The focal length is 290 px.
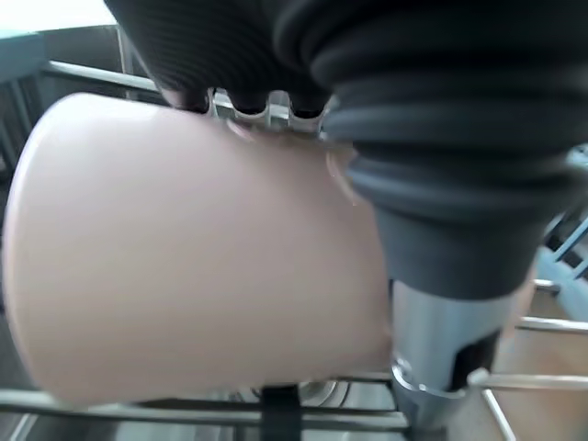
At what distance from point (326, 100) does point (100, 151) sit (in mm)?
64

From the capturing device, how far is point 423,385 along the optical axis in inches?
2.71

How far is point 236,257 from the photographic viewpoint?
2.75 inches

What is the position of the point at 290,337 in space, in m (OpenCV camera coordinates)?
(-0.002, 0.027, 0.077)

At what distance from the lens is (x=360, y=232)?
3.10 inches

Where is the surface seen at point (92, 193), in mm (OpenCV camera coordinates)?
(-48, -10, 67)

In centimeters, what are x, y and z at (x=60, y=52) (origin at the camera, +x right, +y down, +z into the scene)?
(-14.2, -10.9, 16.9)

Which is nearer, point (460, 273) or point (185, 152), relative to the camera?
point (460, 273)

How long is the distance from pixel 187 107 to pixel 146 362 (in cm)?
7.6

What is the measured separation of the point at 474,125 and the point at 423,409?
0.220 feet

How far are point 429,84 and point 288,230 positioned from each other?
4.4 cm

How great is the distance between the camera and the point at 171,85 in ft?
0.26

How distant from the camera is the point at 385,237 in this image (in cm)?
5.8

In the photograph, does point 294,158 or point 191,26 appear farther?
point 294,158

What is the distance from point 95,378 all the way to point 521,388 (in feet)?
0.51

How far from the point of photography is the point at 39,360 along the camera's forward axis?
0.07 m

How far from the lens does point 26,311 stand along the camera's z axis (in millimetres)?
64

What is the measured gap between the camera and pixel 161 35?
61 millimetres

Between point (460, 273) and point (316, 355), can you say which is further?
point (316, 355)

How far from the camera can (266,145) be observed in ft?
0.27
